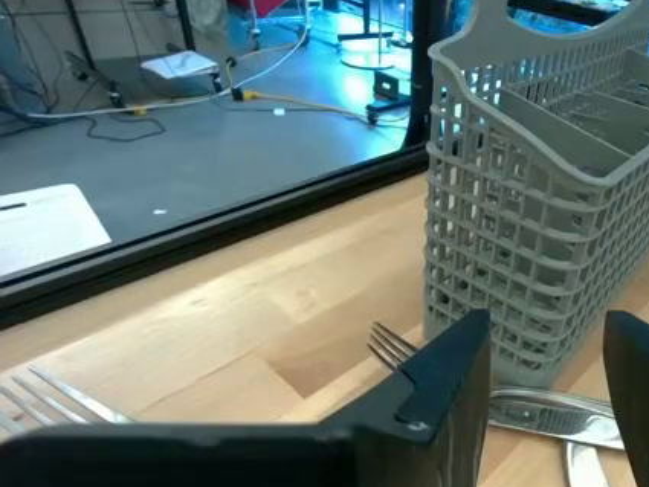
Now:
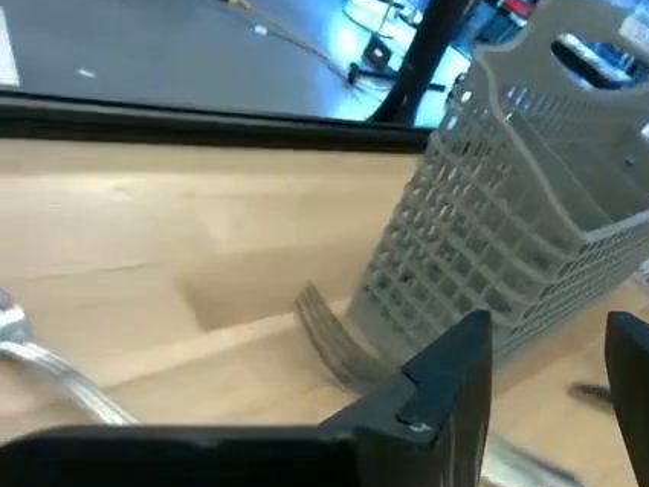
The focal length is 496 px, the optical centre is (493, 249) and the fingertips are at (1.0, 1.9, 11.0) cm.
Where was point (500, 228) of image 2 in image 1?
[521, 206]
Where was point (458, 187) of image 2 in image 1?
[470, 184]
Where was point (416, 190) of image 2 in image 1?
[436, 202]
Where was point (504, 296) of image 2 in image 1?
[553, 269]
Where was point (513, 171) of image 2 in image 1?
[512, 148]
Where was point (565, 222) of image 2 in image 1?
[577, 176]
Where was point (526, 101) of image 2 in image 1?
[508, 74]
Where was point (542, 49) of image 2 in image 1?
[500, 19]
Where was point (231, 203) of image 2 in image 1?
[294, 276]
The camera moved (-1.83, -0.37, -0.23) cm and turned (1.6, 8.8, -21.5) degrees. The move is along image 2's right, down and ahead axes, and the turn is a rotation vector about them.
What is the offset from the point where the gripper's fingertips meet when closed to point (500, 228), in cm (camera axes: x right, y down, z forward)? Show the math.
In image 1: (521, 206)
Lens distortion: small
With the camera's turn undone = (521, 206) rotated by (-1.6, -8.8, 21.5) degrees = (458, 219)
Disparity in x = 458 − 500 = -42 px
Pixels from centre = 458 − 493 = -35 px
Depth = (focal length × move right − pixels from centre × move ahead) / disparity = (496 × (-1.83) − (-35) × (-0.23)) / (-42) = (-907.68 − 8.05) / (-42) = -915.73 / (-42) = 21.8 cm
Right of the camera = (x − centre x) × depth / focal length = (500 − 493) × 21.8 / 496 = 0.3 cm
Down from the camera = (y − centre y) × depth / focal length = (228 − 249) × 21.8 / 496 = -0.9 cm
Offset = (right, down, depth) − fingertips = (0.3, -0.9, 21.8) − (1.0, 1.9, 11.0) = (-0.7, -2.8, 10.8) cm
Would the fingertips close on that exact spot? no
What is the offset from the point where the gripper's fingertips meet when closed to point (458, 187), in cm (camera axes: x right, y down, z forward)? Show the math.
In image 1: (470, 184)
Lens distortion: small
With the camera's turn undone = (470, 184) rotated by (-1.6, -8.8, 21.5) degrees = (418, 179)
Disparity in x = 418 − 458 = -40 px
Pixels from centre = 418 − 493 = -75 px
Depth = (focal length × move right − pixels from centre × move ahead) / disparity = (496 × (-1.83) − (-75) × (-0.23)) / (-40) = (-907.68 − 17.25) / (-40) = -924.93 / (-40) = 23.1 cm
Right of the camera = (x − centre x) × depth / focal length = (458 − 493) × 23.1 / 496 = -1.6 cm
Down from the camera = (y − centre y) × depth / focal length = (187 − 249) × 23.1 / 496 = -2.9 cm
Offset = (right, down, depth) − fingertips = (-1.6, -2.9, 23.1) − (1.0, 1.9, 11.0) = (-2.6, -4.8, 12.1) cm
Would the fingertips close on that exact spot? no
